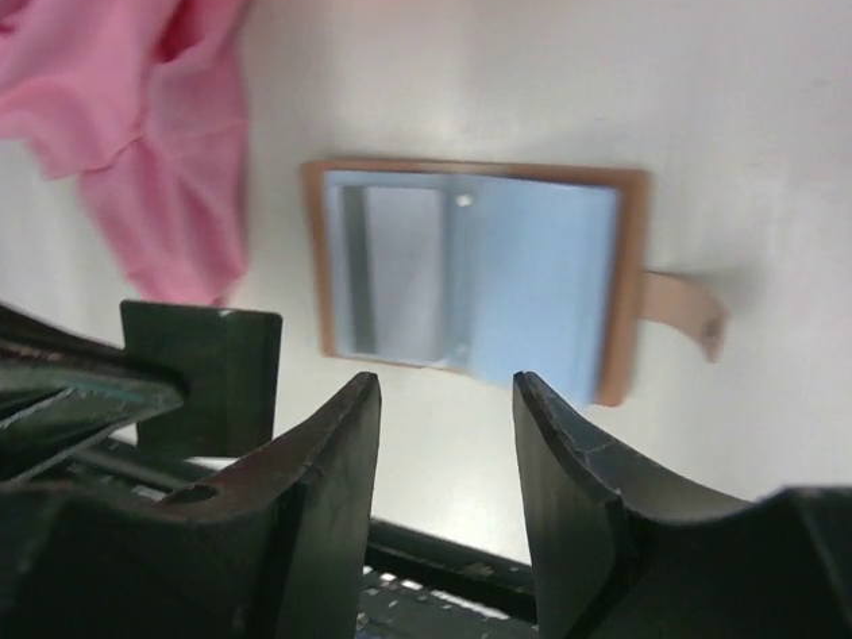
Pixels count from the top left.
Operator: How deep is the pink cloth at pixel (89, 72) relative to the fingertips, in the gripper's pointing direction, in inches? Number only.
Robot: 8.1
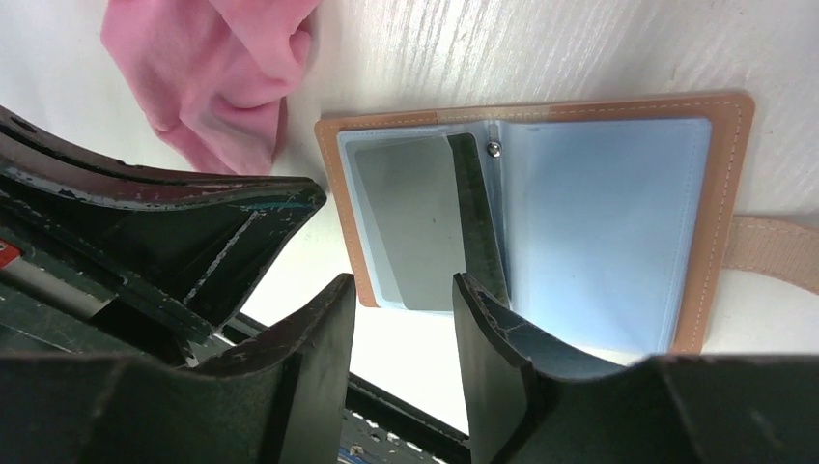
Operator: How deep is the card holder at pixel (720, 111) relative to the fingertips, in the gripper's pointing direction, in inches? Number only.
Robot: 1.1
